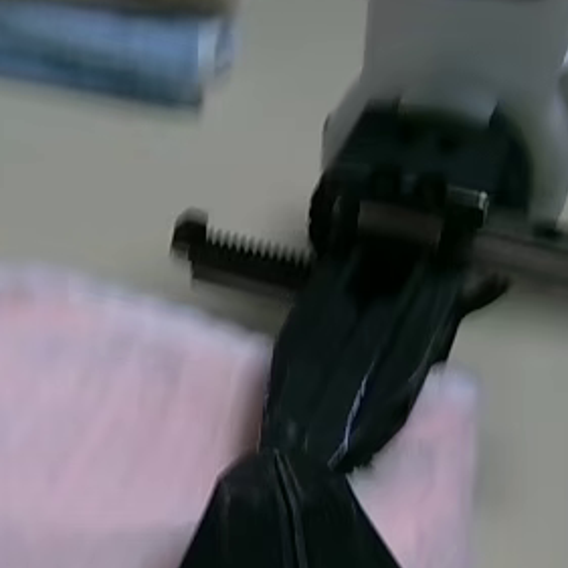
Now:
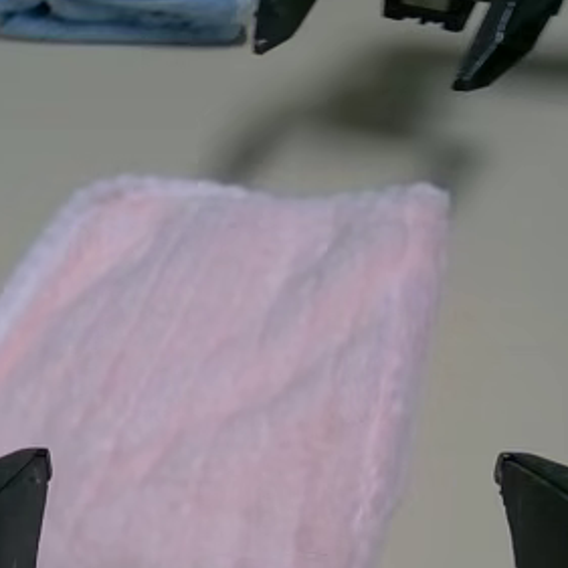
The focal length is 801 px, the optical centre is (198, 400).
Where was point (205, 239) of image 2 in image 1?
[129, 377]
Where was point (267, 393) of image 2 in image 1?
out of view
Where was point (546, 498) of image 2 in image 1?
on the gripper
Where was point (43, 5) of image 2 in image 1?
out of view
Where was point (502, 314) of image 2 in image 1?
[507, 520]
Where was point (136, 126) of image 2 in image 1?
[58, 192]
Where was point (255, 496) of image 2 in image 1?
out of view
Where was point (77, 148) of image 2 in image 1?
out of view
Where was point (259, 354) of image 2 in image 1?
out of view
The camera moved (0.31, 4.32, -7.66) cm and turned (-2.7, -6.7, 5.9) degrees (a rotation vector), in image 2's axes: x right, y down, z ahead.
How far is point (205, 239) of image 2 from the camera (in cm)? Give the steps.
Same point in image 1: (129, 377)
Lens distortion: small
Without the rotation = (129, 377) rotated by (2.7, 6.7, -5.9) degrees = (219, 342)
Shift in y = 342 - 239 = 103 px
Pixels from centre = 342 - 400 = -58 px
Depth = (focal length · move down - pixels from centre · move ahead) / shift = (801 · 4.32 - (-58) · (-7.66)) / 103 = (3460.32 - 444.28) / 103 = 3016.04 / 103 = 29.3 cm
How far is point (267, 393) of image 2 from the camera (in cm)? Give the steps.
Same point in image 1: out of view, so can't triangulate
Depth by eye ≈ 23.5 cm
